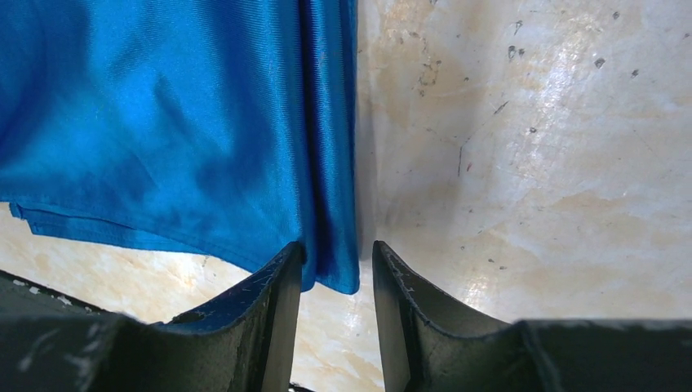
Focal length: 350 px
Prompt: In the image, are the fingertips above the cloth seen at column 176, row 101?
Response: no

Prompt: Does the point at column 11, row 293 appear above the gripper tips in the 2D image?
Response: no

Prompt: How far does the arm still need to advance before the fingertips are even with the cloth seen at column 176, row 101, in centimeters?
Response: 4.9 centimeters

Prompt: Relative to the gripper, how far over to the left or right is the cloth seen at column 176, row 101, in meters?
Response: 0.069 meters left

